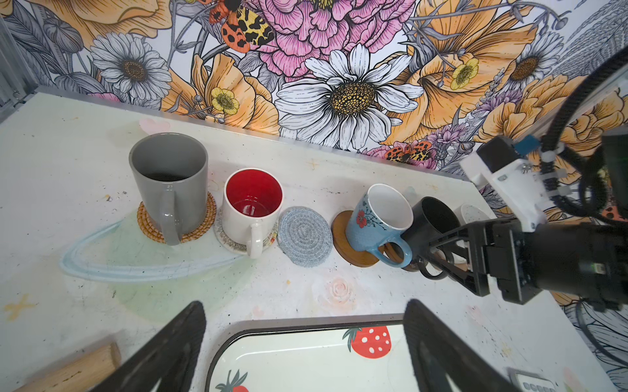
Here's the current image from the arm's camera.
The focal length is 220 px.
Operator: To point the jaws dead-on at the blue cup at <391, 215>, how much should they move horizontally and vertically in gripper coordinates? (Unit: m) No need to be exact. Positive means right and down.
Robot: (0.15, 0.12)
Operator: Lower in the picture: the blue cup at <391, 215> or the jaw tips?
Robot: the jaw tips
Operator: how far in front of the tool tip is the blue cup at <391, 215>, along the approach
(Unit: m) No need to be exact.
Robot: 0.26
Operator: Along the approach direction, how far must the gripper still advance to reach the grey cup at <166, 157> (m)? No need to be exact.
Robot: 0.22
